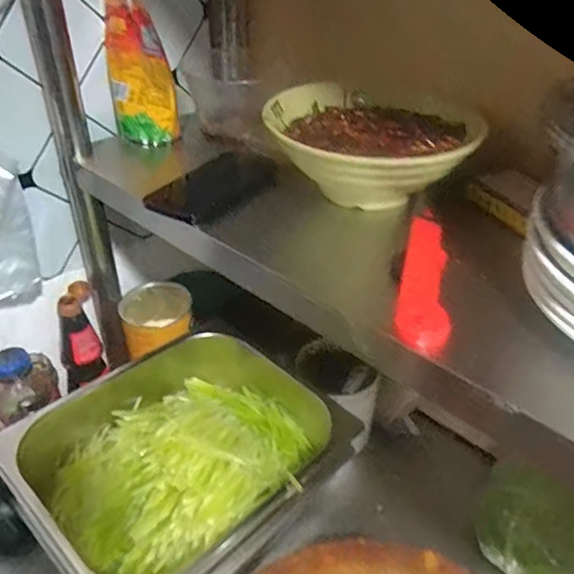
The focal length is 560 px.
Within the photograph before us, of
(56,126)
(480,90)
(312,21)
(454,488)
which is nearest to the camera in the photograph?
(56,126)

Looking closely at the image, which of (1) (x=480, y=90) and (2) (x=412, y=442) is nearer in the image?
(2) (x=412, y=442)

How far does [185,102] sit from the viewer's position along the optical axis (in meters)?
0.762

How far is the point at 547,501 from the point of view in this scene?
59.6 centimetres

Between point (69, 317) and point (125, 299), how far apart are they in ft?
0.316

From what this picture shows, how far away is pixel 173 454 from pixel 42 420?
15.9 centimetres

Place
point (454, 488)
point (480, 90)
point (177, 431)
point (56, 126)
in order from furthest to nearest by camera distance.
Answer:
point (480, 90) > point (454, 488) > point (56, 126) > point (177, 431)

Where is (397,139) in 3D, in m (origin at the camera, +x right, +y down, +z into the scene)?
(0.105, -0.140, 0.536)

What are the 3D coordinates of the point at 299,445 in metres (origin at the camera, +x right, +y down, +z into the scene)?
(0.015, 0.192, 0.681)

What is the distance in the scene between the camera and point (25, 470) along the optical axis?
607 mm

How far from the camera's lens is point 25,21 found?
1.961ft

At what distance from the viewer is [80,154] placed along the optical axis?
660mm

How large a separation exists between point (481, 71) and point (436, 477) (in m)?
0.675

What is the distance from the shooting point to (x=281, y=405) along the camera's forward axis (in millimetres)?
723

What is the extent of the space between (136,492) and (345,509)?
1.040 ft

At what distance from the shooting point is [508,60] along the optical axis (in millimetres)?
964

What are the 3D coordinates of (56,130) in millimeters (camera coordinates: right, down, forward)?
(-277, -188, 676)

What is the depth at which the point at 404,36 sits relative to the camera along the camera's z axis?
0.924 m

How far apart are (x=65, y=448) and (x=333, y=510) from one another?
35.9cm

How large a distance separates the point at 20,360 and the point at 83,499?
18.0 cm

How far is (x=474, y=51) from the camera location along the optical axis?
0.956 metres

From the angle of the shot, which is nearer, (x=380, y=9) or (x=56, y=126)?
(x=56, y=126)

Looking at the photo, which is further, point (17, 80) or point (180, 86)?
point (180, 86)
